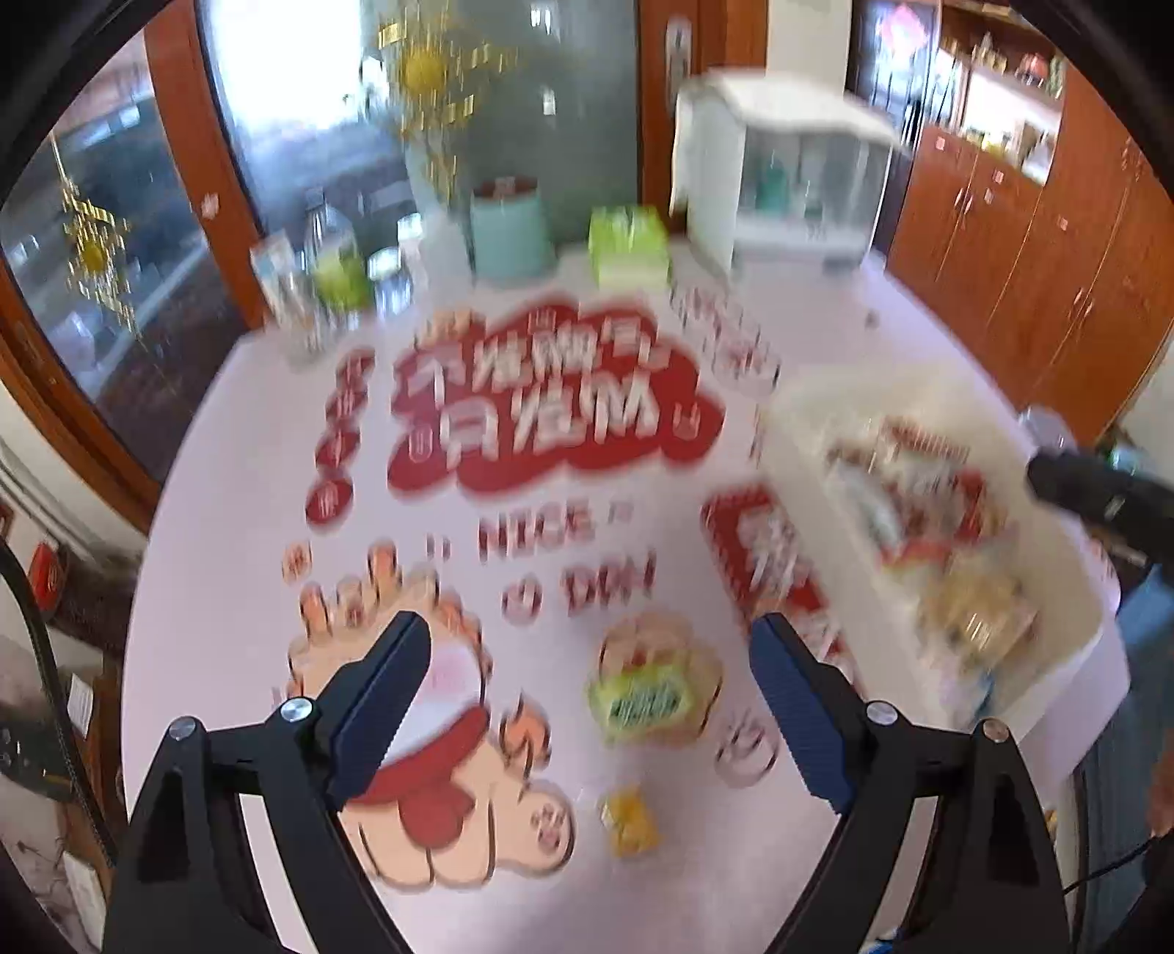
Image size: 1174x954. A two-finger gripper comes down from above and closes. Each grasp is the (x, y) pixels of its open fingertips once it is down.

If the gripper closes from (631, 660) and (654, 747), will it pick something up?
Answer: Yes

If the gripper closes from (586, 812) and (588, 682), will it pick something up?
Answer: No

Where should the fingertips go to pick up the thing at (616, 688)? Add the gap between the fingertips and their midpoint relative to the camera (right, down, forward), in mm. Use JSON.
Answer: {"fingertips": [[632, 659], [653, 748]], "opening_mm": 61, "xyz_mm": [37, 130, 264]}

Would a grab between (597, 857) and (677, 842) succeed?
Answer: No

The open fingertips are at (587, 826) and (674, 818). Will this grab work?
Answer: Yes

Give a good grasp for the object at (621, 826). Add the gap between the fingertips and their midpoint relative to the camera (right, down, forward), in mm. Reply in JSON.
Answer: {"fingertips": [[591, 831], [670, 813]], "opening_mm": 50, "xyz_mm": [28, 197, 221]}

